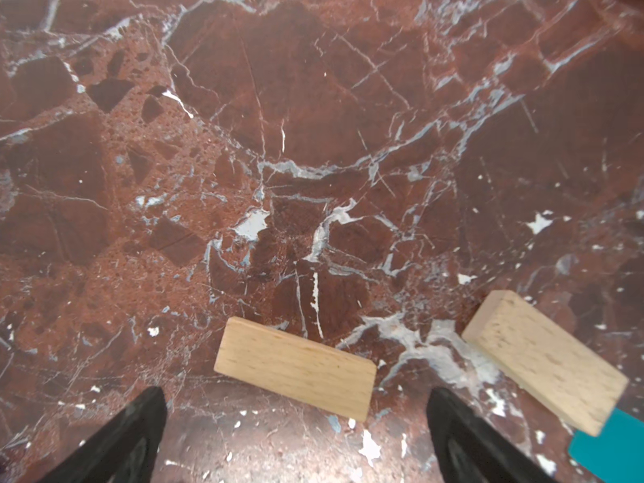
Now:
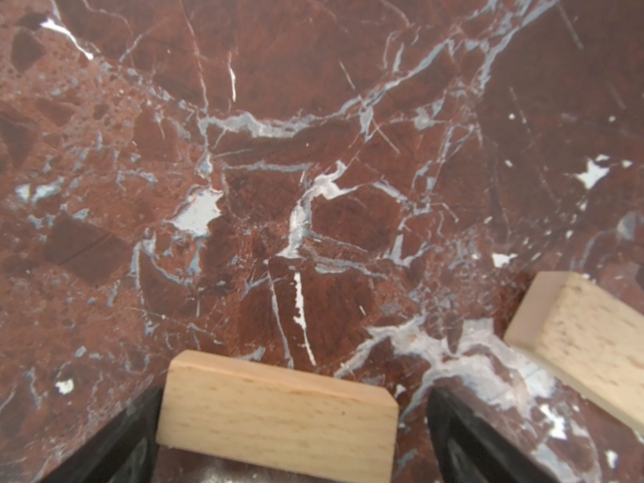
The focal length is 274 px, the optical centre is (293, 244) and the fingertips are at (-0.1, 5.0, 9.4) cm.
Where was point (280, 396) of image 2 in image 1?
[297, 350]
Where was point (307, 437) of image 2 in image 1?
[313, 379]
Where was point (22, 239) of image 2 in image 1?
[136, 231]
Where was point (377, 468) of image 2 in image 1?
[358, 407]
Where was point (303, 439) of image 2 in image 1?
[309, 380]
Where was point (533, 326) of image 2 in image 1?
[479, 326]
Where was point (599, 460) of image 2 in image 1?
[530, 436]
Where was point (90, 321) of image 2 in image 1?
[174, 290]
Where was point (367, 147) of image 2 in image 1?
[372, 190]
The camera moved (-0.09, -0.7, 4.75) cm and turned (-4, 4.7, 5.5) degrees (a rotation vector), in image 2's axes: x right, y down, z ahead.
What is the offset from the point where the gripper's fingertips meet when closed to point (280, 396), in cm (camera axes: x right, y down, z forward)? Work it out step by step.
In image 1: (297, 350)
Lens distortion: small
Corrected for the turn = (297, 350) rotated by (4, -4.7, -5.5) degrees = (284, 329)
Disparity in y = 329 − 396 = -67 px
Pixels from centre = 329 − 244 = 85 px
Depth = (focal length × move down − pixels from centre × move ahead) ÷ disparity = (274 × (-0.7) − 85 × 4.75) ÷ (-67) = (-191.8 − 403.75) ÷ (-67) = -595.55 ÷ (-67) = 8.9 cm
Right of the camera ≈ -0.4 cm
Down from the camera ≈ 4.6 cm
Offset = (right, down, depth) − fingertips = (-0.4, 4.6, 8.9) − (-0.1, 5.0, 9.4) = (-0.3, -0.4, -0.5) cm
Between the fingers? yes
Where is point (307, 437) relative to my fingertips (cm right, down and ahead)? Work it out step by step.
In image 1: (313, 379)
Lens distortion: small
Corrected for the turn = (313, 379) rotated by (4, -4.7, -5.5) degrees = (302, 354)
Disparity in y = 354 − 437 = -83 px
Pixels from centre = 354 − 244 = 110 px
Depth = (focal length × move down − pixels from centre × move ahead) ÷ disparity = (274 × (-0.7) − 110 × 4.75) ÷ (-83) = (-191.8 − 522.5) ÷ (-83) = -714.3 ÷ (-83) = 8.6 cm
Right of the camera ≈ 0.4 cm
Down from the camera ≈ 5.7 cm
Offset = (right, down, depth) − fingertips = (0.4, 5.7, 8.6) − (-0.1, 5.0, 9.4) = (0.5, 0.7, -0.8) cm
Between the fingers? yes
